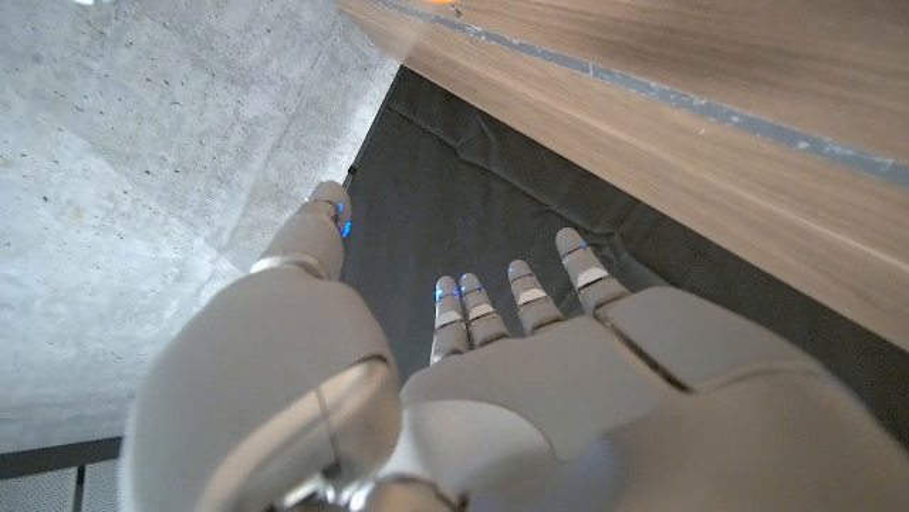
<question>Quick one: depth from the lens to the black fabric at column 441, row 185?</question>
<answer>29.4in</answer>
